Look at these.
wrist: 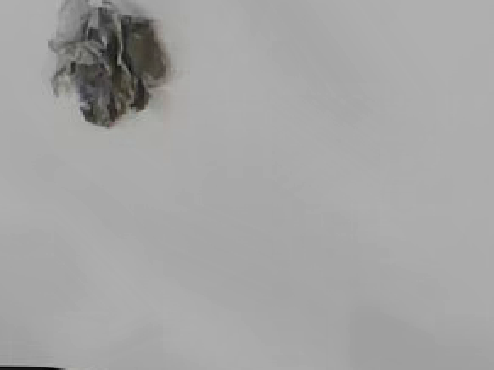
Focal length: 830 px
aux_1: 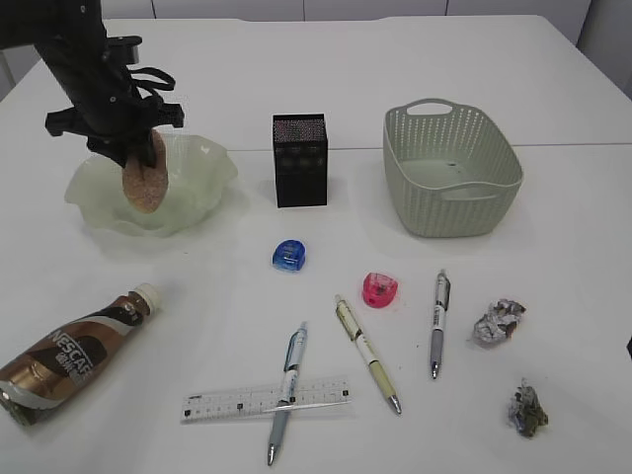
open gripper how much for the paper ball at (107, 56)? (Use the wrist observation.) Approx. 3.7 cm.
